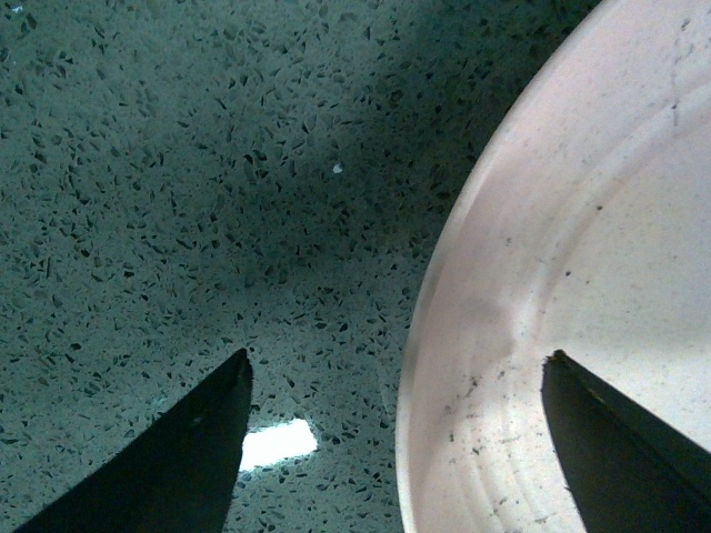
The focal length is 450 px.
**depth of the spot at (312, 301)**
11.7 cm

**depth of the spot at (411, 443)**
9.4 cm

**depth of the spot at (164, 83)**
10.7 cm

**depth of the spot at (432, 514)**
10.7 cm

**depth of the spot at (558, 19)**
10.4 cm

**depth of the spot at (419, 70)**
10.6 cm

